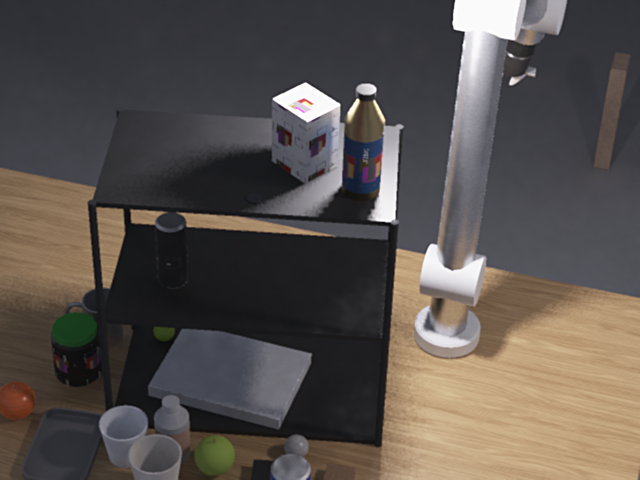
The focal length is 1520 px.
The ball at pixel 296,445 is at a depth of 2.66 meters.
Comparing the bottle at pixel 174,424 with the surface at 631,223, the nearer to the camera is the bottle at pixel 174,424.
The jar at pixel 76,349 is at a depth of 2.75 meters.
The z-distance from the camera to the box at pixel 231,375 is 2.80 meters.
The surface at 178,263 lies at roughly 2.60 meters from the camera.
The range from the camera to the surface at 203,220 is 3.21 meters.
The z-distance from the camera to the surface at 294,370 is 2.81 meters.
